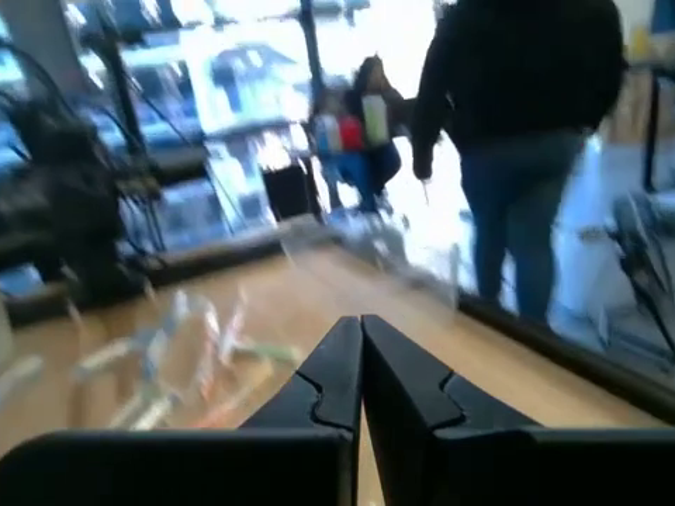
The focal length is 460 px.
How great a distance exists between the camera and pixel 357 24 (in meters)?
3.774

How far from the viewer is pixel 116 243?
66.6 centimetres

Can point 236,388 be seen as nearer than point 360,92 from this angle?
Yes

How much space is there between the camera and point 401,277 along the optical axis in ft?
2.026

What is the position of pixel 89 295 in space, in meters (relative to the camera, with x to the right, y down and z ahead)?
(-0.371, 0.064, 0.665)

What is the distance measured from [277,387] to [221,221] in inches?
142.23

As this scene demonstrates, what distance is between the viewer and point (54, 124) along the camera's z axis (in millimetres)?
520

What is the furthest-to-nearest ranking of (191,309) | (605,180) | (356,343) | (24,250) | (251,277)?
(605,180), (24,250), (251,277), (191,309), (356,343)

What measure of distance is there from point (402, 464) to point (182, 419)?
0.373 m

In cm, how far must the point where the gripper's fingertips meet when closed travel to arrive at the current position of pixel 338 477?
7.4

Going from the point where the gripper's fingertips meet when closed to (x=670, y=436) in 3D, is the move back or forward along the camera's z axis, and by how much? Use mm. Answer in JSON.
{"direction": "back", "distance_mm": 74}

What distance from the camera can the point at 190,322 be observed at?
576 mm

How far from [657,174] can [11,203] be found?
408.1 cm

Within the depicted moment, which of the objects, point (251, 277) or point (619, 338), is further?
point (619, 338)

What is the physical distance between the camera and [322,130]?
2421 mm

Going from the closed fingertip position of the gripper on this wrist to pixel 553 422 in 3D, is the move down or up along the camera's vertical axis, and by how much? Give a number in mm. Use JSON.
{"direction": "down", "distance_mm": 107}

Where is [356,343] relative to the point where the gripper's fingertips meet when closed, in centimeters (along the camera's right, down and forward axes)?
(-0.3, -0.1, -2.3)

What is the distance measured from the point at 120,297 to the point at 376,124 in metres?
2.063

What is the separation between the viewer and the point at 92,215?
513 mm

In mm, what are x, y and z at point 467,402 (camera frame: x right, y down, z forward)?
(18, 21, 64)

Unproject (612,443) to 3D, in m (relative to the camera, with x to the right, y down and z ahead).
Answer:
(0.021, 0.015, 0.035)

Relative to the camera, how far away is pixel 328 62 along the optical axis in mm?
3789

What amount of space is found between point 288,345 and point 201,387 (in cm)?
10.1

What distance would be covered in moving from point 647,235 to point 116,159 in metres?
1.844

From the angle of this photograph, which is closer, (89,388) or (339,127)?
(89,388)

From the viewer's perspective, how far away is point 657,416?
0.330 metres

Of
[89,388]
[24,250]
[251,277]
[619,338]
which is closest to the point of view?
[89,388]
